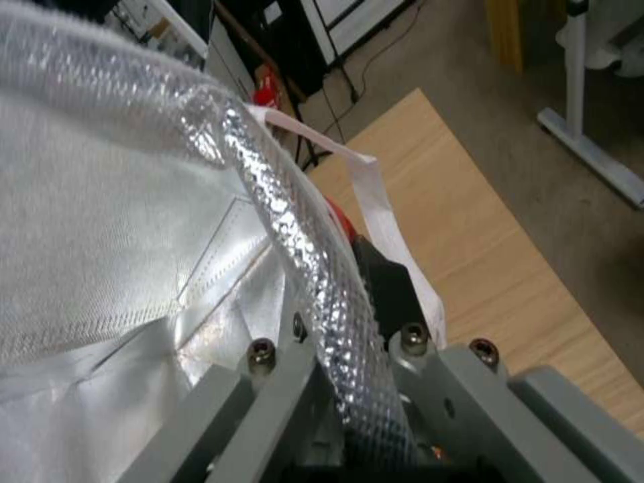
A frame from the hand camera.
**Question:** In the actual world, the surface at x=465, y=247 is how far from the surface at x=414, y=46, in inches?
**Answer:** 83.2

**Question:** Which is nearer to us in this shot, the surface at x=441, y=100 or the surface at x=414, y=46?
**Answer:** surface at x=441, y=100

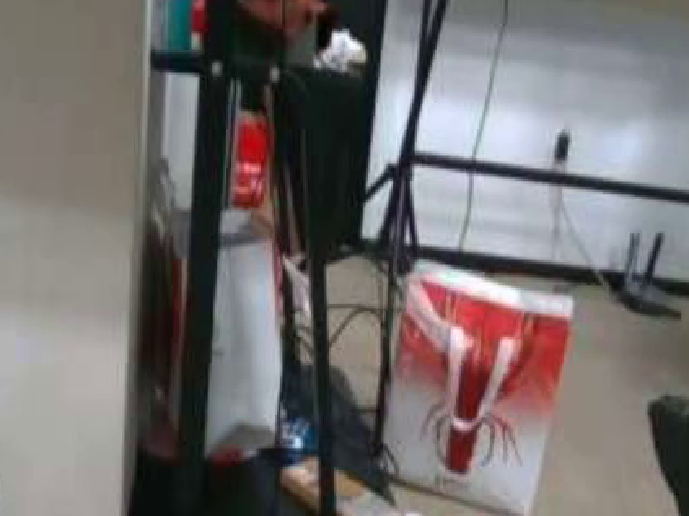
**Question:** In the actual world, the surface at x=372, y=25 is how far from the surface at x=368, y=41, in inches?
**Answer:** 1.6

**Question:** Which is nearer to us in this shot, the surface at x=456, y=354 or the surface at x=632, y=402?
**Answer:** surface at x=456, y=354

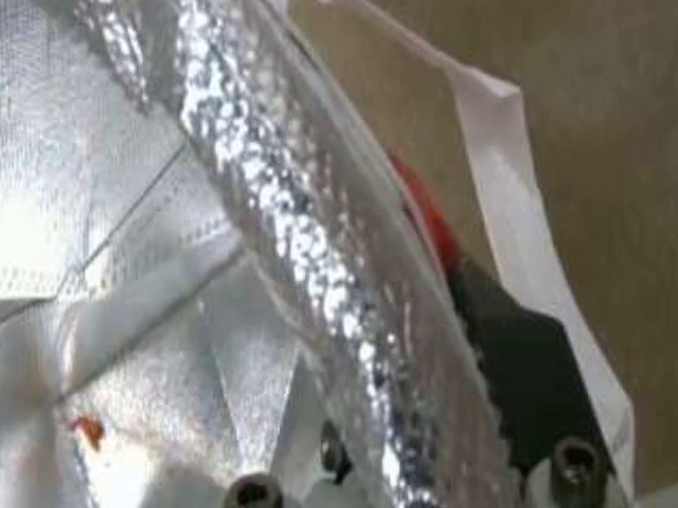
**Question:** In the actual world, the surface at x=330, y=22 is how far from the surface at x=440, y=113, in inches?
**Answer:** 8.0

